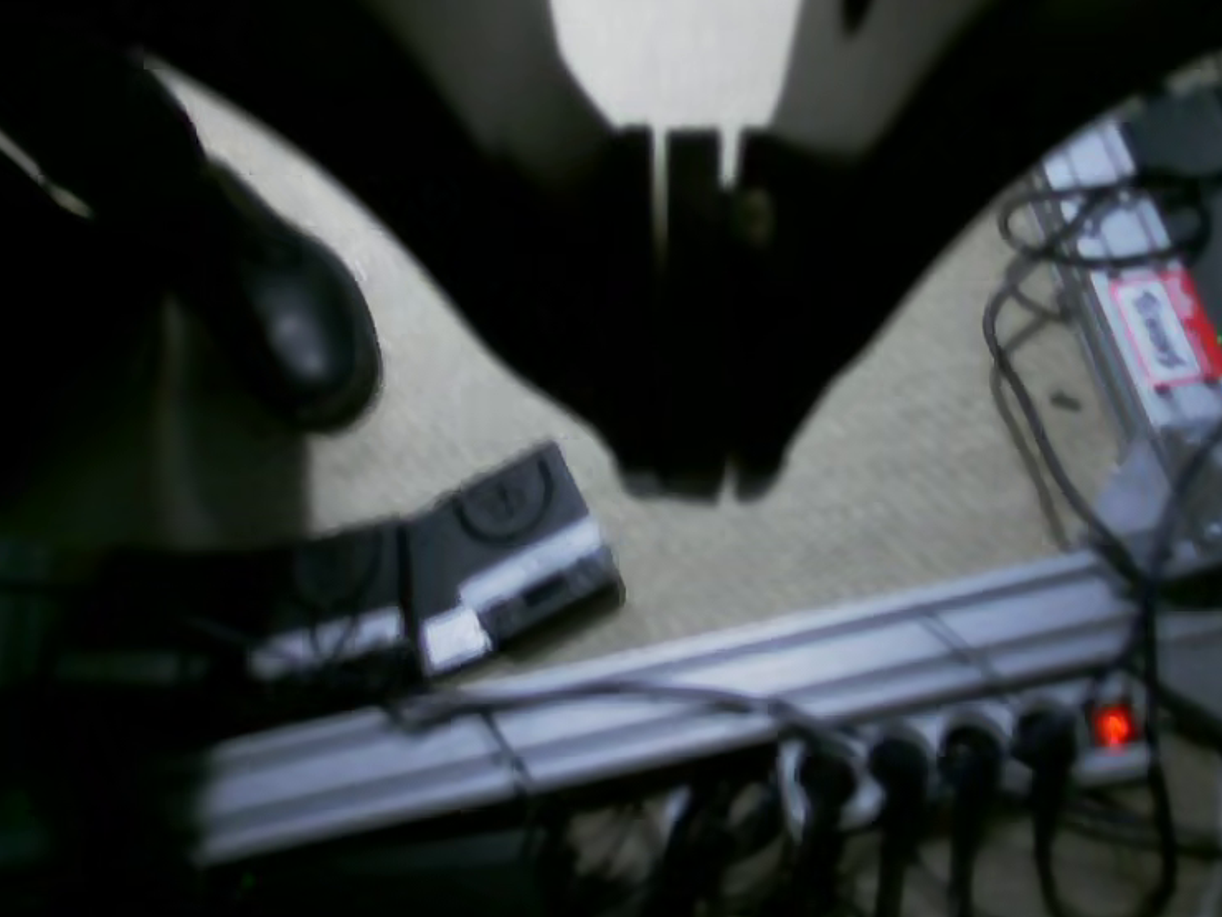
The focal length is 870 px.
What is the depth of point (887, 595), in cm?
53.7
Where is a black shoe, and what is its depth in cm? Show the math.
Position in the image: (265, 283)
Opposite edges: (192, 220), (370, 399)
Span in the image = √((370 − 192)² + (399 − 220)²) = 252 px
True span ≈ 19.1 cm
Distance = focal length × true span ÷ span in the image = 870 × 19.1 ÷ 252 = 65.9 cm
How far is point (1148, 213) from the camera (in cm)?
60.8
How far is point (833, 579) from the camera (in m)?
0.577
